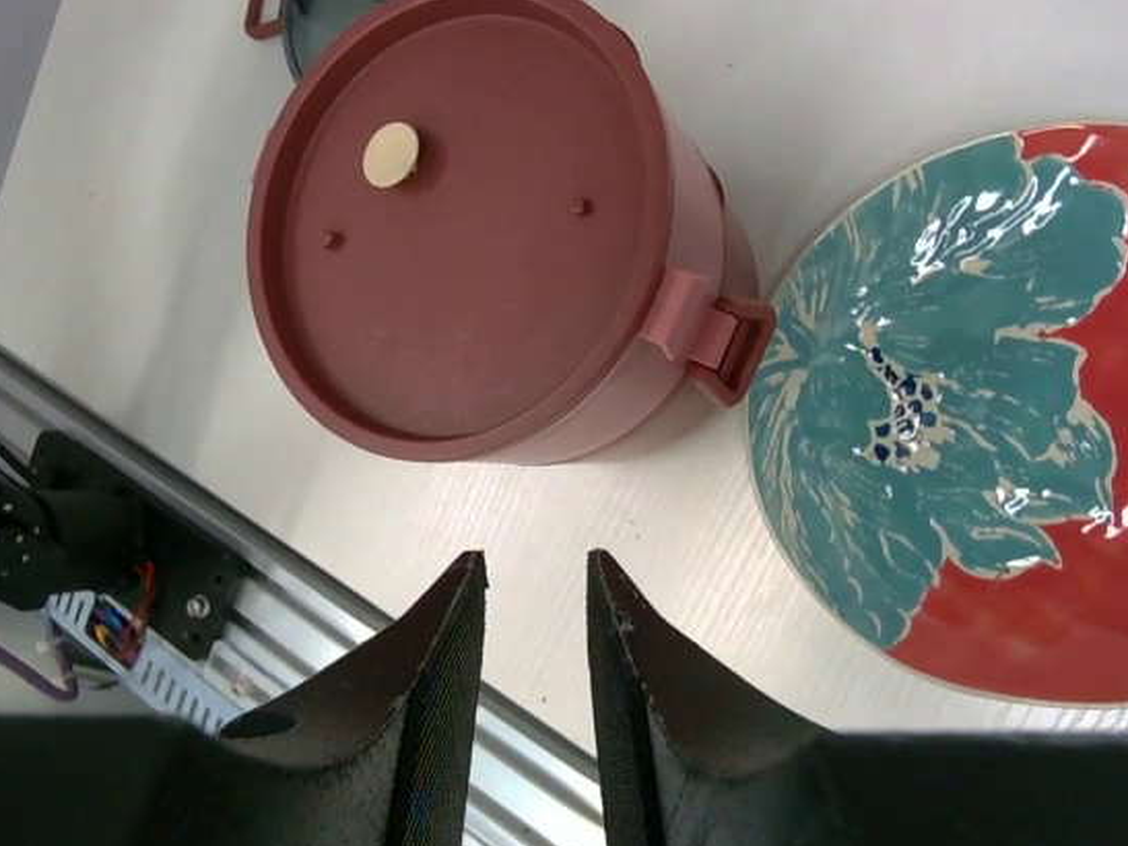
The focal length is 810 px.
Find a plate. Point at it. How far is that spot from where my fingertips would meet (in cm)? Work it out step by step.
Where the fingertips would meet: pixel (530, 560), depth ≈ 14.9 cm
Plate: pixel (978, 403), depth ≈ 31.7 cm
Ahead = object depth - fingertip depth = 31.7 - 14.9 = 16.8 cm
Right of the fingertips ≈ 17.3 cm
Down from the fingertips ≈ -3.9 cm
Straight-line distance = √(ahead² + right² + down²) = √(16.8² + 17.3² + (-3.9)²) = 24.4 cm
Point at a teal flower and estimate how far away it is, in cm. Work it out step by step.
Position in the image: (924, 428)
Edges: (922, 599), (949, 154)
Size in pixels = √((949 - 922)² + (599 - 154)²) = 446 px
Real size ≈ 17.4 cm
Depth = focal length · real size / size in pixels = 810 · 17.4 / 446 = 31.6 cm
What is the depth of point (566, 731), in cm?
39.5
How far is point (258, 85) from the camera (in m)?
0.487
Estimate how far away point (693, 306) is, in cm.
22.3
